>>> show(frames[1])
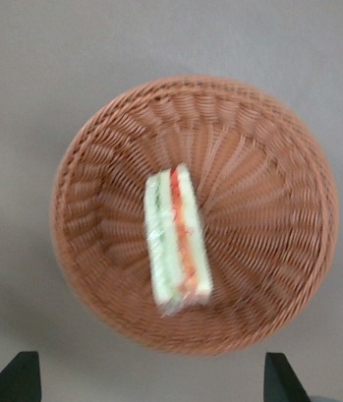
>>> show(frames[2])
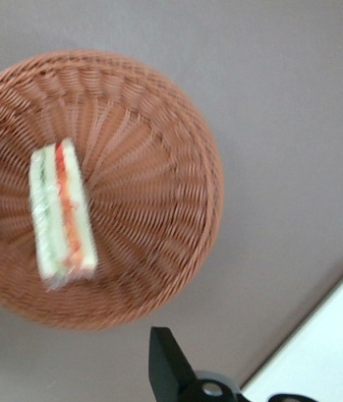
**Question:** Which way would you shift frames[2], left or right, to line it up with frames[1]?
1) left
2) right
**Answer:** 2) right

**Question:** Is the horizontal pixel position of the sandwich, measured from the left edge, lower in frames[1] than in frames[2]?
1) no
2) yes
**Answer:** 1) no

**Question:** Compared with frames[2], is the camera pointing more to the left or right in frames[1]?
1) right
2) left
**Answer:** 2) left

